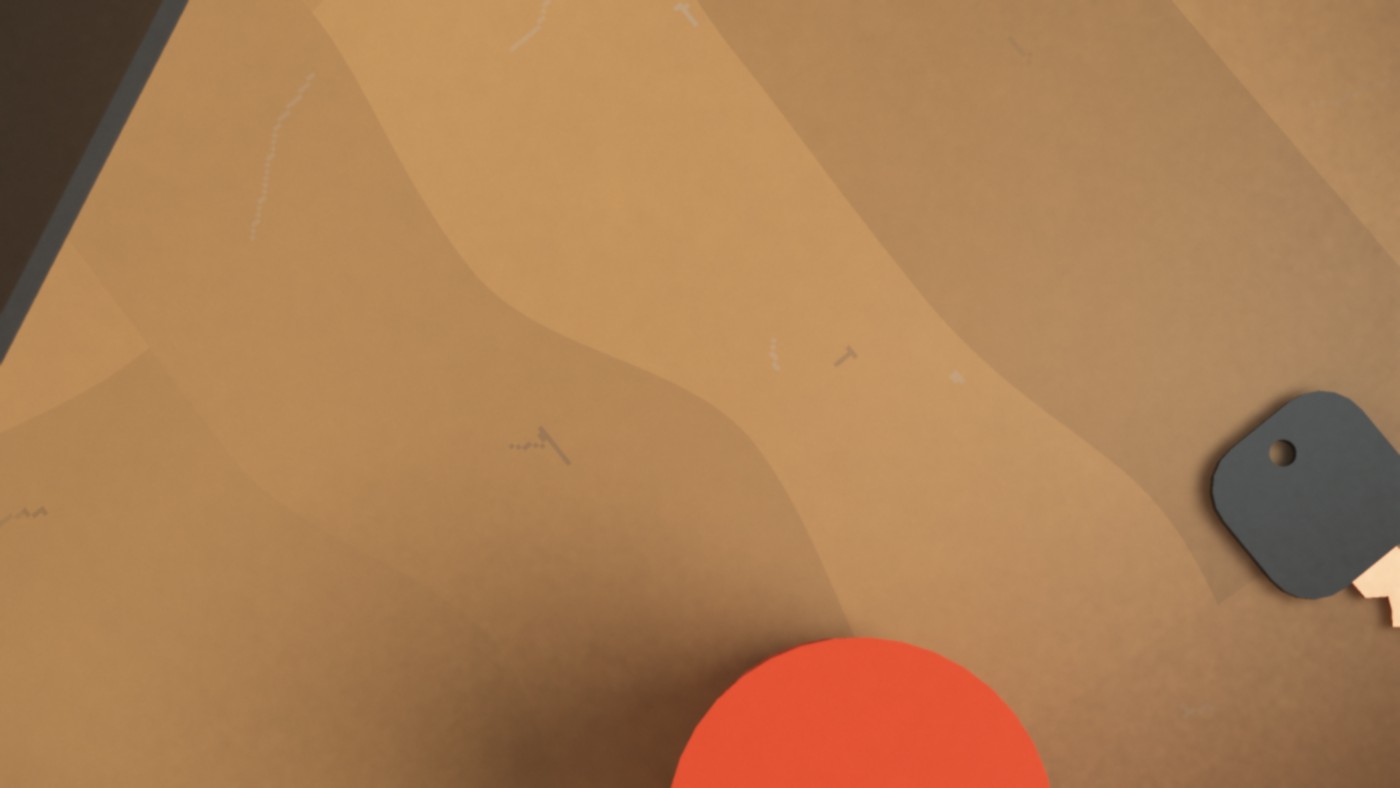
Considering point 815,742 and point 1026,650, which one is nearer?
point 815,742

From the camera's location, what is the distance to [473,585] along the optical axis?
18.49 inches

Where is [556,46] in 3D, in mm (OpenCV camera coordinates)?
(-22, -52, 476)

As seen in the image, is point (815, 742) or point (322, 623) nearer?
point (815, 742)

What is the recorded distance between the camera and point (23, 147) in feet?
0.968

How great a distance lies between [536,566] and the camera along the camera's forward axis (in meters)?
0.470

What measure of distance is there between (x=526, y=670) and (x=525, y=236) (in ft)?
0.213

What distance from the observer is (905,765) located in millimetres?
391

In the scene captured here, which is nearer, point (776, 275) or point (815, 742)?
point (815, 742)

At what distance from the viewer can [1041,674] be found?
467 mm

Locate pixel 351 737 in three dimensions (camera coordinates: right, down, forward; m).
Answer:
(-0.052, 0.051, 0.468)

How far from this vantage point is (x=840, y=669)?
0.392 meters

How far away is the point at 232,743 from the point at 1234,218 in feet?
0.553

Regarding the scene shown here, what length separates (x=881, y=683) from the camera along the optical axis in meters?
0.392

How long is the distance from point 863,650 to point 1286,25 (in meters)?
0.137

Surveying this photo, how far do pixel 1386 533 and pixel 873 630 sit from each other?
0.077 m

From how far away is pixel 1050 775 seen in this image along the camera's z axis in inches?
18.34

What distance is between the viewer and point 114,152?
476 millimetres

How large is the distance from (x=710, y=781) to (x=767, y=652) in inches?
3.06

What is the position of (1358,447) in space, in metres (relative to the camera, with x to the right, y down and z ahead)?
(0.097, 0.008, 0.465)

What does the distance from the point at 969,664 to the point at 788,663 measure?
0.264 feet
